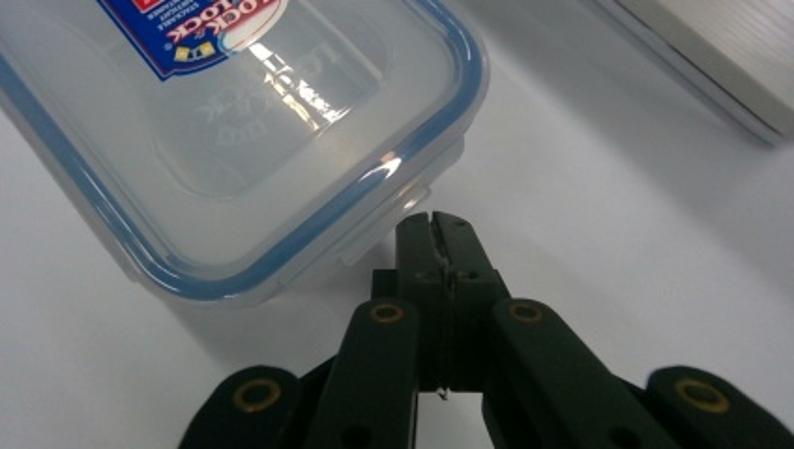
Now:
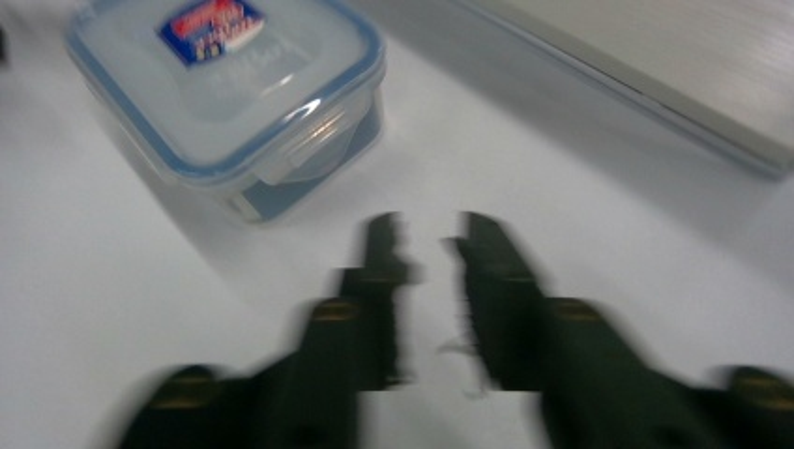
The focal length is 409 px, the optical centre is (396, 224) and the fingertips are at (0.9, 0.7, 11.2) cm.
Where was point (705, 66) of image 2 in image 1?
[730, 0]
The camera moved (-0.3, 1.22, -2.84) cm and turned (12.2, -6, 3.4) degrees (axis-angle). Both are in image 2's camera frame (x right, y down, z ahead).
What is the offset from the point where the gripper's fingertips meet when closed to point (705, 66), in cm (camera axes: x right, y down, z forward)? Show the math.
In image 1: (730, 0)
Lens distortion: small
Corrected for the turn = (730, 0) rotated by (-12.2, 6, -3.4) degrees = (758, 69)
Shift in x = 758 − 705 = 53 px
Pixels from centre = 758 − 396 = 362 px
Depth = (focal length × move right − pixels from centre × move ahead) / shift = (409 × (-0.3) − 362 × (-2.84)) / 53 = (-122.7 − (-1028.08)) / 53 = 905.38 / 53 = 17.1 cm
Right of the camera ≈ 13.1 cm
Down from the camera ≈ -6.7 cm
Offset = (right, down, depth) − fingertips = (13.1, -6.7, 17.1) − (0.9, 0.7, 11.2) = (12.2, -7.4, 5.9) cm
Would the fingertips close on that exact spot? no
